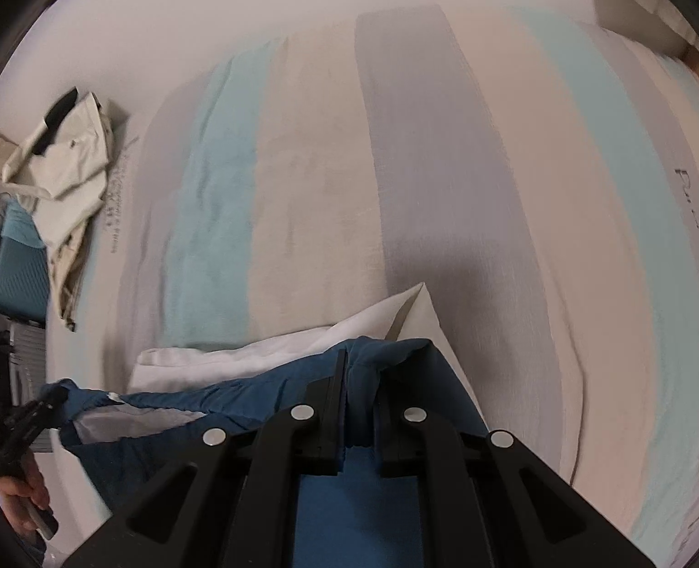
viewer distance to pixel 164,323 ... 306 millimeters.
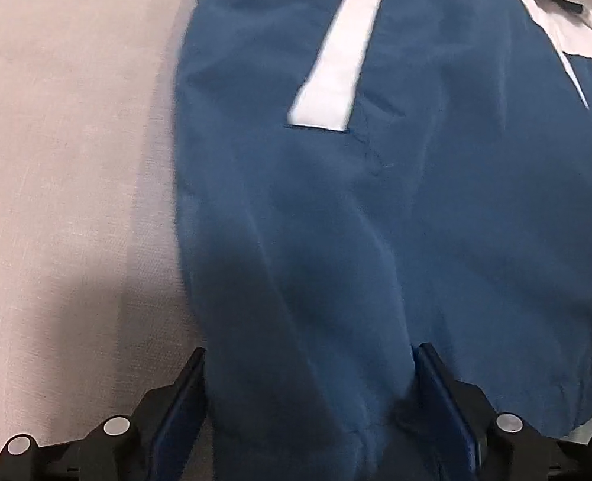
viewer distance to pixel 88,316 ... 104 millimeters.
